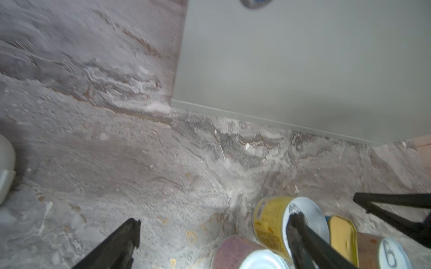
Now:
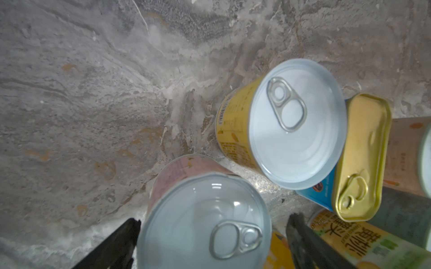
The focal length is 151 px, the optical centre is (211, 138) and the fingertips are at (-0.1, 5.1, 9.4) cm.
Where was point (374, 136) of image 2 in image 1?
[349, 244]
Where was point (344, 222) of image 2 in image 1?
out of view
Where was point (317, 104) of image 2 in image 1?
[312, 220]
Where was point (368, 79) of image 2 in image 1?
[343, 200]
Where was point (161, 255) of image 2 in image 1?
out of view
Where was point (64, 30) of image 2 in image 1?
[190, 157]
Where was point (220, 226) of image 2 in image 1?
out of view
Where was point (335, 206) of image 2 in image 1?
out of view
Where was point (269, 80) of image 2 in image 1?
[290, 204]
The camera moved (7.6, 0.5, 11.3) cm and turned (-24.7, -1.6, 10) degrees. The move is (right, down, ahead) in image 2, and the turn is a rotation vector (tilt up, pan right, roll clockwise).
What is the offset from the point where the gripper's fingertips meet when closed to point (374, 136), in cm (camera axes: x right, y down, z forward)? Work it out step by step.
In image 1: (349, 244)
Lens distortion: small, but non-square pixels can throw off triangulation
Depth by eye ≈ 13.3 cm
Right of the camera = (x - centre x) · depth / focal length = (374 - 211) · 13.3 / 151 = 14.4 cm
Down from the camera = (y - centre y) · depth / focal length = (136 - 138) · 13.3 / 151 = -0.2 cm
From the fingertips = (right, down, depth) - fingertips = (14.4, -0.2, 13.3) - (-0.1, 5.1, 9.4) = (14.5, -5.3, 3.9) cm
Would the fingertips close on that exact spot? no
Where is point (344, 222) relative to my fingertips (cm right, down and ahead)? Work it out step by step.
In image 1: out of view, so can't triangulate
Depth by eye ≈ 15.8 cm
Right of the camera ≈ 14.0 cm
Down from the camera ≈ 8.2 cm
From the fingertips = (right, down, depth) - fingertips = (14.0, 8.2, 15.8) - (-0.1, 5.1, 9.4) = (14.1, 3.1, 6.4) cm
Would the fingertips close on that exact spot? no
